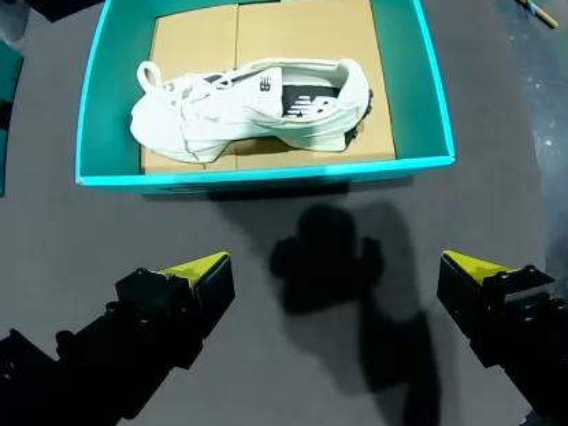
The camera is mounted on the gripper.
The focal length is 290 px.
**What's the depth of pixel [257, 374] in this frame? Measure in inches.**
It's roughly 14.8 in from the lens.

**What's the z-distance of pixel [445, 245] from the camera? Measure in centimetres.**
I'd estimate 36.1 cm.

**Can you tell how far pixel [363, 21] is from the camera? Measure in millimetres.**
About 350 mm.

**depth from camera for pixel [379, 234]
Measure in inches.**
About 14.4 in from the camera.

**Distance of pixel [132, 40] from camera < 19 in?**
Yes

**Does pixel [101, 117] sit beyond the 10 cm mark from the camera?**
Yes

